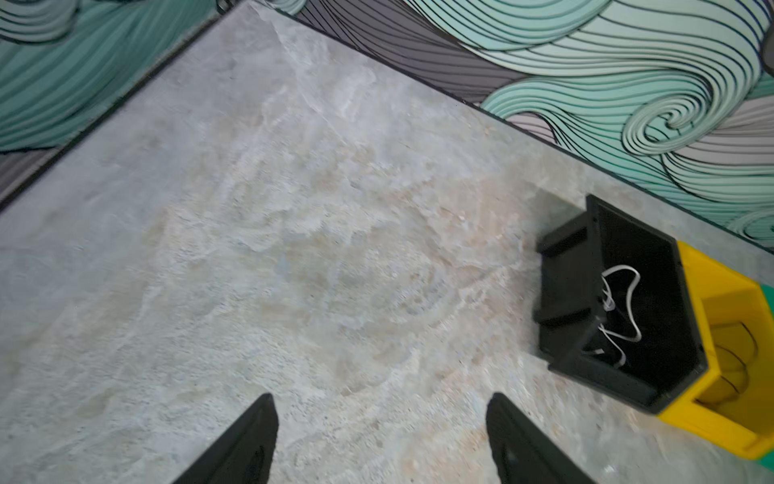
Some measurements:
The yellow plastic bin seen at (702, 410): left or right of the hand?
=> right
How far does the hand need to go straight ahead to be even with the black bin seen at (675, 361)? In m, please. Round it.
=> 0.12
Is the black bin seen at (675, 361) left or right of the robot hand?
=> right
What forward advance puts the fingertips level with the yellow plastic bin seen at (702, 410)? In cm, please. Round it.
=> 11
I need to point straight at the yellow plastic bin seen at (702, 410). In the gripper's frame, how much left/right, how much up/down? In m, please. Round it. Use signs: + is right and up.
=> [0.32, -0.17]
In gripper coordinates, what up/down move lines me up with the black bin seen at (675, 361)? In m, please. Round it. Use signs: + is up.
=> -0.12
